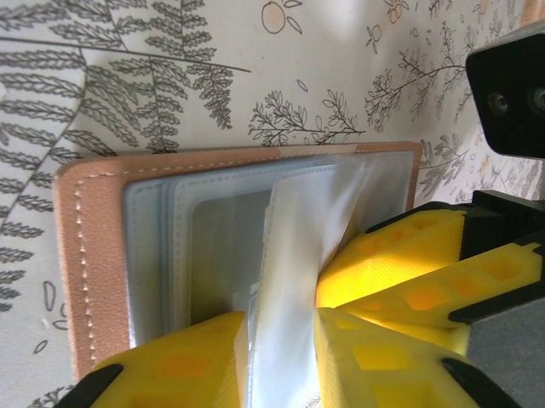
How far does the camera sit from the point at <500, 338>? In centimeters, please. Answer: 8.1 cm.
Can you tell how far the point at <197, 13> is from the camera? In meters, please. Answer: 0.075 m.
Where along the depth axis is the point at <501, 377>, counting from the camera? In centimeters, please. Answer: 8.4 cm.
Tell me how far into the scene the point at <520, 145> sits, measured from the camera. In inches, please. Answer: 4.9 in.
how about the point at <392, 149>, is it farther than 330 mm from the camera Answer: Nope.
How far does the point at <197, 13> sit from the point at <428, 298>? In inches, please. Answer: 3.7 in.
